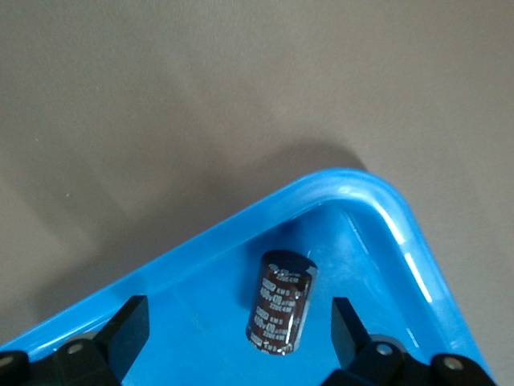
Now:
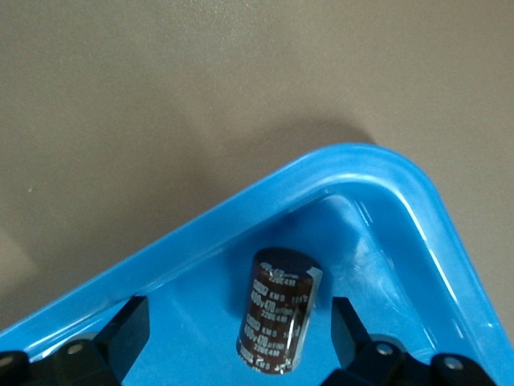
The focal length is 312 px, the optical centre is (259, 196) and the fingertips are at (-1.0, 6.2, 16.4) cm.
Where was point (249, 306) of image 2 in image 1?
[259, 300]
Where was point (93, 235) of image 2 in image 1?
[121, 234]
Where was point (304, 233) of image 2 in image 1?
[303, 238]
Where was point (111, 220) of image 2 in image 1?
[137, 222]
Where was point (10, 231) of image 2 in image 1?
[50, 229]
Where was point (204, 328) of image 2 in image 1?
[218, 318]
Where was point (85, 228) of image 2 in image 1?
[114, 228]
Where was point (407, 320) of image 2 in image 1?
[389, 312]
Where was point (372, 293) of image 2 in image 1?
[359, 288]
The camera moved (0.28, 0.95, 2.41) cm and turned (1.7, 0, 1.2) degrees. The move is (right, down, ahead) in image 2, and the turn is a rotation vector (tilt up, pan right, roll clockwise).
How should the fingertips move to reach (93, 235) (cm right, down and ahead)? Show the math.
Same point in image 1: (121, 234)
Lens distortion: small
Without the rotation = (121, 234) rotated by (-1.7, 0, -1.2) degrees = (121, 246)
Parallax in x = 121 - 93 = 28 px
Pixels from centre = 121 - 259 = -138 px
Depth = (focal length * move right - pixels from centre * move ahead) / parallax = (312 * 0.28 - (-138) * 2.41) / 28 = (87.36 - (-332.58)) / 28 = 419.94 / 28 = 15.0 cm
Right of the camera = (x - centre x) * depth / focal length = (93 - 259) * 15.0 / 312 = -8.0 cm
Down from the camera = (y - centre y) * depth / focal length = (235 - 196) * 15.0 / 312 = 1.9 cm
From the fingertips = (right, down, depth) - fingertips = (-8.0, 1.9, 15.0) - (-1.0, 6.2, 16.4) = (-7.0, -4.3, -1.4) cm
Would the fingertips close on that exact spot? no
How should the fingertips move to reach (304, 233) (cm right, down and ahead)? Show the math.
Same point in image 1: (303, 238)
Lens distortion: small, but there's too little parallax to triangulate reliably
Depth by eye ~ 14.7 cm
Right of the camera = (x - centre x) * depth / focal length = (304 - 259) * 14.7 / 312 = 2.1 cm
Down from the camera = (y - centre y) * depth / focal length = (233 - 196) * 14.7 / 312 = 1.7 cm
From the fingertips = (right, down, depth) - fingertips = (2.1, 1.7, 14.7) - (-1.0, 6.2, 16.4) = (3.1, -4.5, -1.7) cm
Would the fingertips close on that exact spot? no
